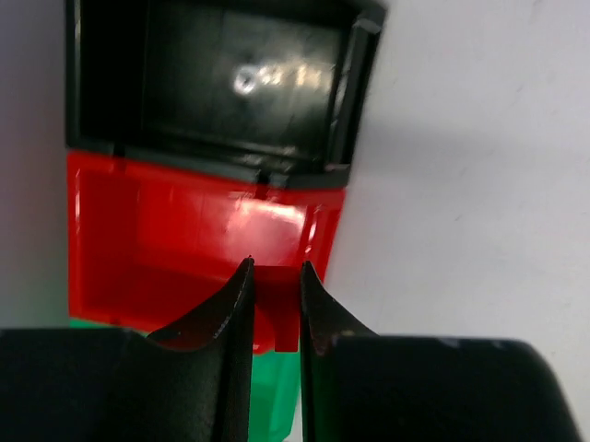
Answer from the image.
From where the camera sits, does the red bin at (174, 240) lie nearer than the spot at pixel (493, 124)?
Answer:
No.
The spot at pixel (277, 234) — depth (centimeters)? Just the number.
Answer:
30.9
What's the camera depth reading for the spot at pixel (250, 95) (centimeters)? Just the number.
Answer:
27.6
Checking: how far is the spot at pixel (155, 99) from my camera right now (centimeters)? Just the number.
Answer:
28.1
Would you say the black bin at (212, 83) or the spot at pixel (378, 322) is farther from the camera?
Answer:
spot at pixel (378, 322)
